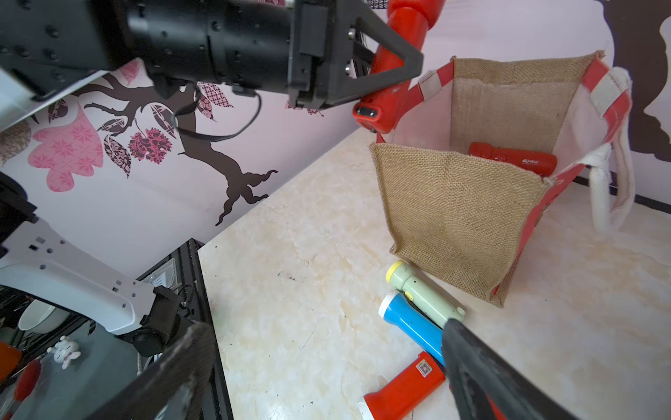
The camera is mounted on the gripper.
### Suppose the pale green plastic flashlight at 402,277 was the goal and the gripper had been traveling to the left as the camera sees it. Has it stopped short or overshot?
Overshot.

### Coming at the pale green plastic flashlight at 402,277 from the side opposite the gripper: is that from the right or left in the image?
Right.

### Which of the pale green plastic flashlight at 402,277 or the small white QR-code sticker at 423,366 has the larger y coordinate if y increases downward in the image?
The small white QR-code sticker.

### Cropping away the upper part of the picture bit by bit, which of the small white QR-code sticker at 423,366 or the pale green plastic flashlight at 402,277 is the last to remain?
The small white QR-code sticker.

